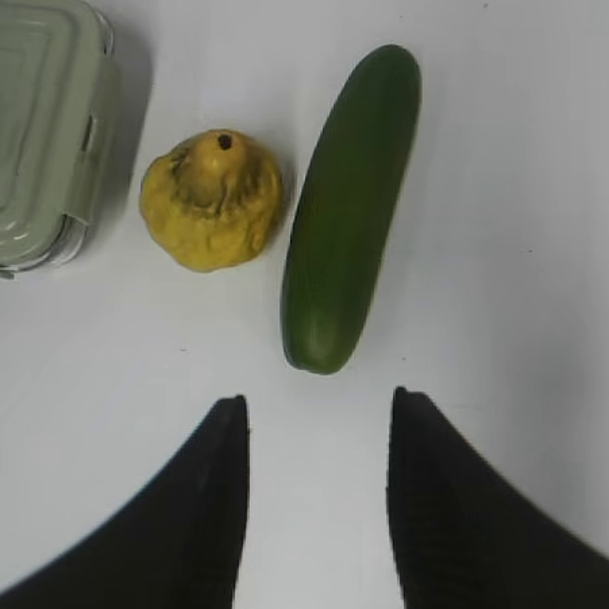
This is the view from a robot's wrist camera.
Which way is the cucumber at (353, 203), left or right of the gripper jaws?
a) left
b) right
b

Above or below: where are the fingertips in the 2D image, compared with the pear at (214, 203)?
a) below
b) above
a

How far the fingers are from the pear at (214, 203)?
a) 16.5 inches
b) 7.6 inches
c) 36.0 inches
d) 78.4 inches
b

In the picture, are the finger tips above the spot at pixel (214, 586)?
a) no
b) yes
b

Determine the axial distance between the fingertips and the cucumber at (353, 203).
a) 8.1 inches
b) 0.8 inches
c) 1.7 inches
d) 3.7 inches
a

